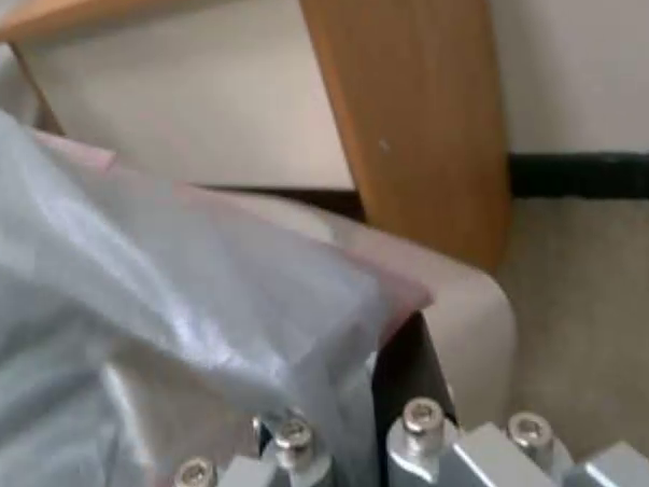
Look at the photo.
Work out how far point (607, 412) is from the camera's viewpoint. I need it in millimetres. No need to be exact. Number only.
555
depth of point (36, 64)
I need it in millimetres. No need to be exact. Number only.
523
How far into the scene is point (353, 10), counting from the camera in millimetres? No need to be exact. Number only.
389
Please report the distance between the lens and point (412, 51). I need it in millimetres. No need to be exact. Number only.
479
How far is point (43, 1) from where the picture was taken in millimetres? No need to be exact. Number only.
483
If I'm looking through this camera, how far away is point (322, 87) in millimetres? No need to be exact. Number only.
385
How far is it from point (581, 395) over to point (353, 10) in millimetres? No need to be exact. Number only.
406
